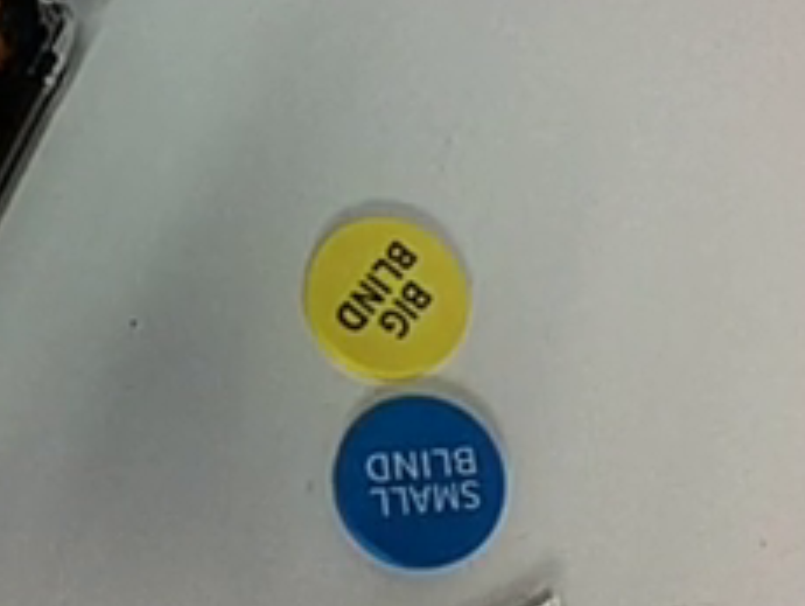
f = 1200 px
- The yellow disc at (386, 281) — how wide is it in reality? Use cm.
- I'd put it at 5.0 cm.
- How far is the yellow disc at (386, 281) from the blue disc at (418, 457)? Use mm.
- ~53 mm
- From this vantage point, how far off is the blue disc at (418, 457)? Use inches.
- It's roughly 13.1 in from the lens.
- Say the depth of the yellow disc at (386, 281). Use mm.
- Around 354 mm.
